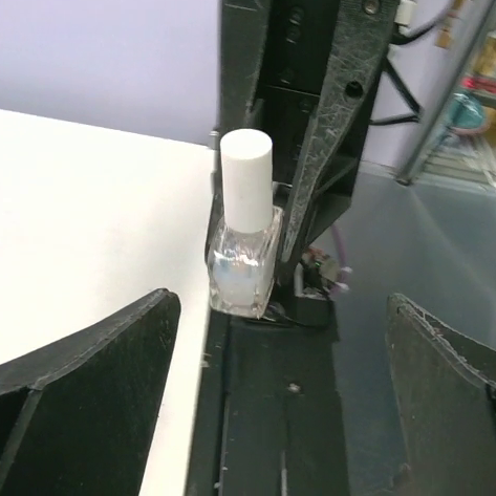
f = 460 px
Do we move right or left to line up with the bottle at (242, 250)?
Left

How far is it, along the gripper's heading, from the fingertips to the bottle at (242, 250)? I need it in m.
0.016 m

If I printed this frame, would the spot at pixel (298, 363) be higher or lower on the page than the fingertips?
Lower

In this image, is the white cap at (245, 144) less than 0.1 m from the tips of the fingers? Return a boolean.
True

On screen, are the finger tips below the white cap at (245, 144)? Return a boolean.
True

